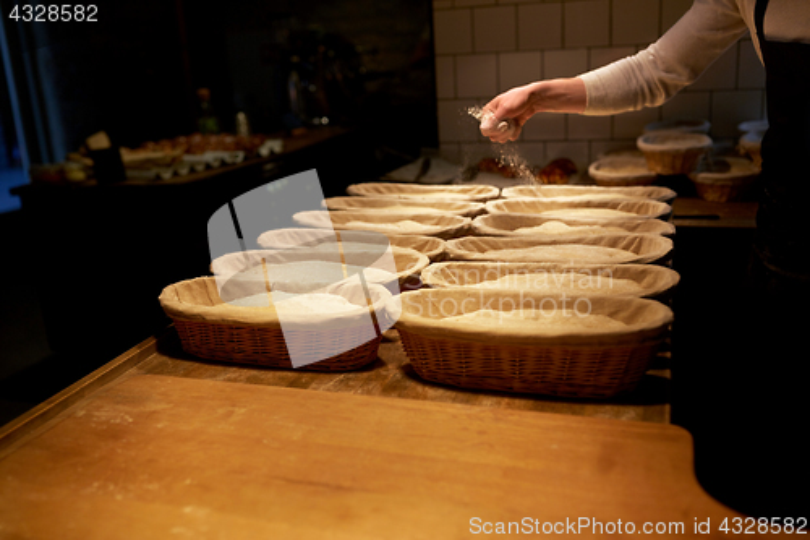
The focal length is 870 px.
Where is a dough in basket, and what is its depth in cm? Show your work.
Pixel: (537, 320)
Endpoints: (443, 318), (626, 325)
Apparent size = √((626 − 443)² + (325 − 318)²) = 183 px
Physical size ≈ 23.2 cm
Distance from the camera = focal length × physical size ÷ apparent size = 870 × 23.2 ÷ 183 = 110.3 cm
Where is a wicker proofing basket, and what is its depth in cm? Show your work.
Pixel: (535, 346)
Endpoints: (402, 336), (655, 349)
Apparent size = √((655 − 402)² + (349 − 336)²) = 253 px
Physical size ≈ 30.2 cm
Distance from the camera = focal length × physical size ÷ apparent size = 870 × 30.2 ÷ 253 = 103.8 cm
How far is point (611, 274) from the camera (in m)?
1.24
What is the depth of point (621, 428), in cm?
94.4
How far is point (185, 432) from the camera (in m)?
0.98
